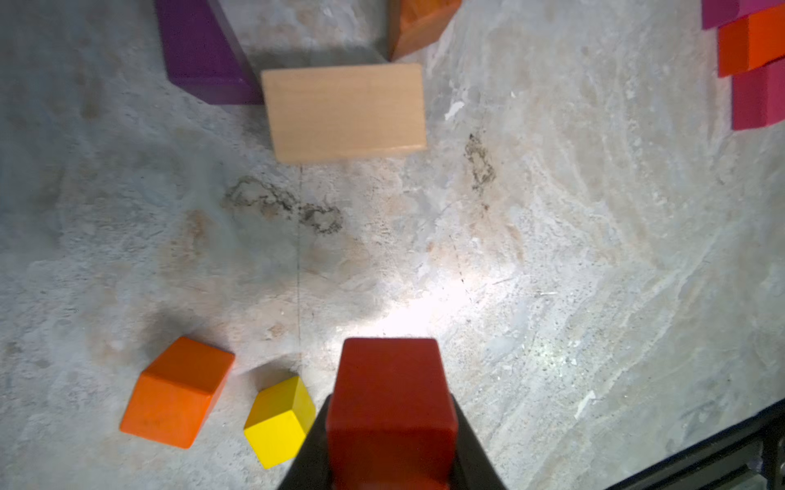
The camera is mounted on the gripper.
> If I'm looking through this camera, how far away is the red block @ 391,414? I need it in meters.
Measured from the camera, the red block @ 391,414 is 0.067 m away.
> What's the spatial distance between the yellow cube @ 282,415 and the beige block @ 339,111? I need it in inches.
Between the yellow cube @ 282,415 and the beige block @ 339,111, the distance is 5.1 in.
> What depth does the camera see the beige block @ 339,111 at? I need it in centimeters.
The beige block @ 339,111 has a depth from the camera of 10.7 cm.
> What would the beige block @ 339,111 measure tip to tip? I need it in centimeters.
At full length, the beige block @ 339,111 measures close to 6.0 cm.
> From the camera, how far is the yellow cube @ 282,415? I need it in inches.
In this image, the depth of the yellow cube @ 282,415 is roughly 5.1 in.
